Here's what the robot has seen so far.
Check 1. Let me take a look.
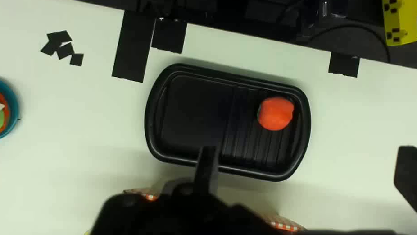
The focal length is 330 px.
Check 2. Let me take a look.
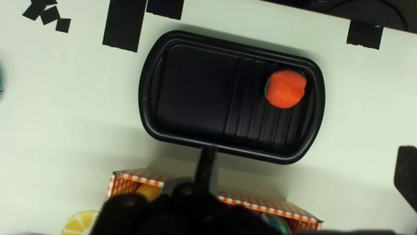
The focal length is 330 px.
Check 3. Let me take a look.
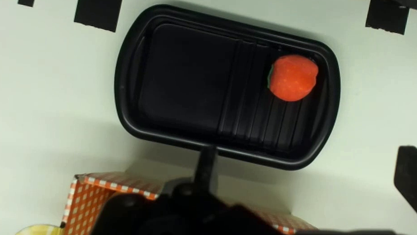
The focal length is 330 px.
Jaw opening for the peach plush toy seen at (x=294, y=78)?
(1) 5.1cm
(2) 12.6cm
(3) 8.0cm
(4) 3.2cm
1
